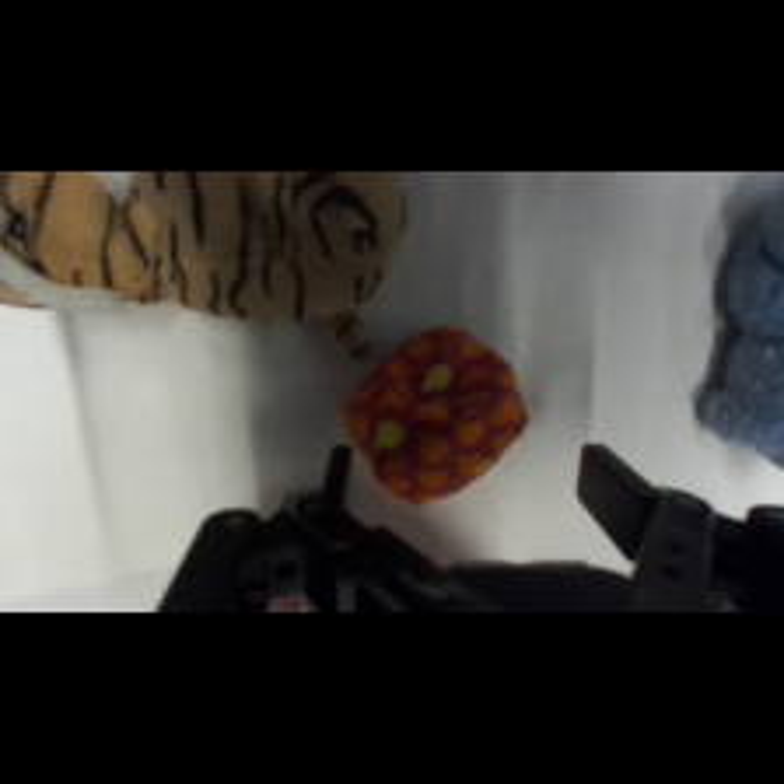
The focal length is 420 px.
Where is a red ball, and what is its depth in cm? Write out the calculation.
Location: (435, 414)
Endpoints: (375, 475), (496, 354)
Apparent span = √((496 - 375)² + (475 - 354)²) = 171 px
Actual span ≈ 6.7 cm
Distance from the camera = focal length · actual span / apparent span = 420 · 6.7 / 171 = 16.5 cm
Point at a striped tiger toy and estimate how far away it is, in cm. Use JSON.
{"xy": [211, 236], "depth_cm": 12.0}
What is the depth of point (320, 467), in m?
0.194
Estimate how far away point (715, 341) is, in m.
0.205
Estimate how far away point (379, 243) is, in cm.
11.7
